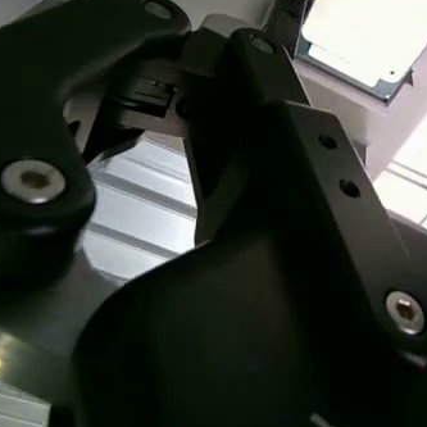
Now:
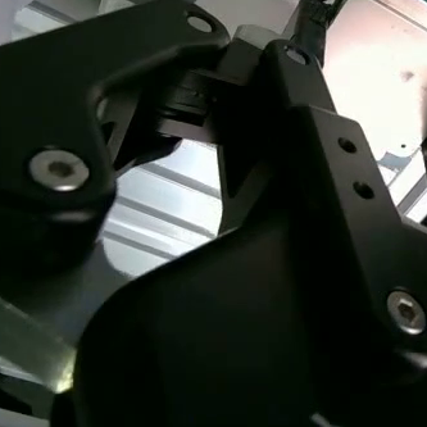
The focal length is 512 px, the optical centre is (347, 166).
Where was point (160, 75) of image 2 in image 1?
on the gripper
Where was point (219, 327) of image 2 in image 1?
on the gripper
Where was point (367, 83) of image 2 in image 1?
hidden
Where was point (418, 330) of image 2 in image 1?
on the gripper
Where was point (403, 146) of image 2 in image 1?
hidden
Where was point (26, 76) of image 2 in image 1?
on the gripper
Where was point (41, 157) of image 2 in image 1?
on the gripper
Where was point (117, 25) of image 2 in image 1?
on the gripper
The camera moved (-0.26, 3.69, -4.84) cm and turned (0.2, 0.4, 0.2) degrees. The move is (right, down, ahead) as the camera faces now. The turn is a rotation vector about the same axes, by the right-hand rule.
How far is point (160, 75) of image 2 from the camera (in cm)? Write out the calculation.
Same point in image 1: it moves with the camera, so can't triangulate
Estimated depth ≈ 9.8 cm
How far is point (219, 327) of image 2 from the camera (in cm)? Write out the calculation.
Same point in image 1: it moves with the camera, so can't triangulate
Estimated depth ≈ 6.3 cm
